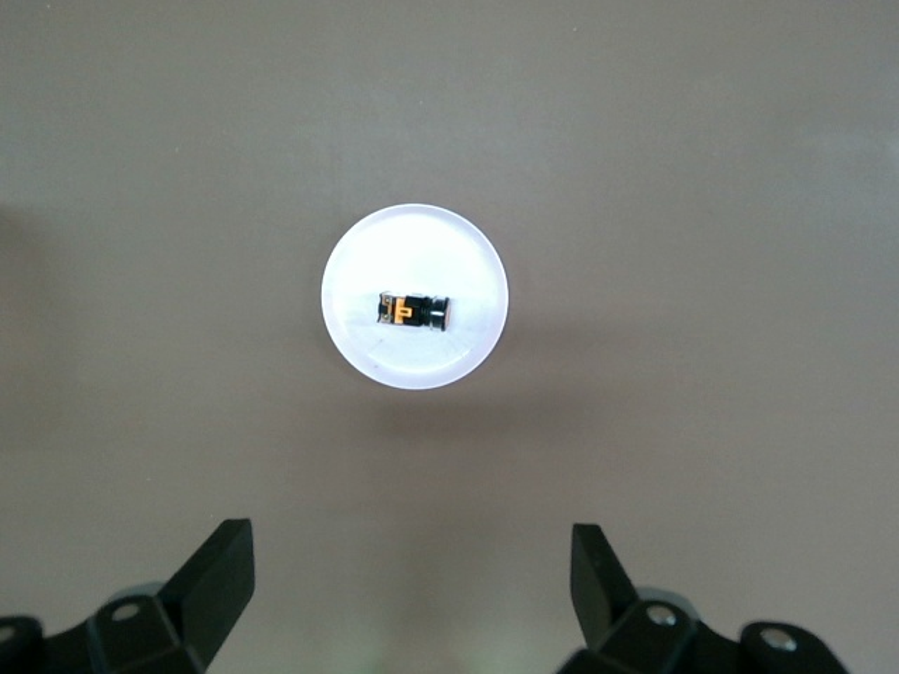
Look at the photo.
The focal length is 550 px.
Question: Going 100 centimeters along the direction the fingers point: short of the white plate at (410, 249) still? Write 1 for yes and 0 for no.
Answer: 0

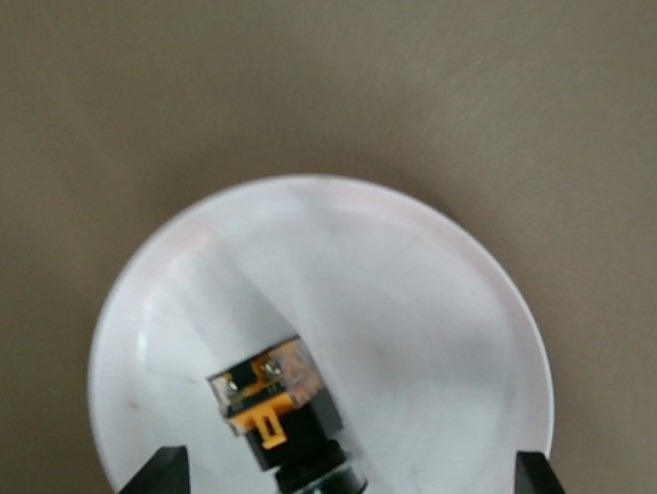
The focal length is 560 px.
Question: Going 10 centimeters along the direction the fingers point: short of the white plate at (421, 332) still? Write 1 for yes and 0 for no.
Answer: 0

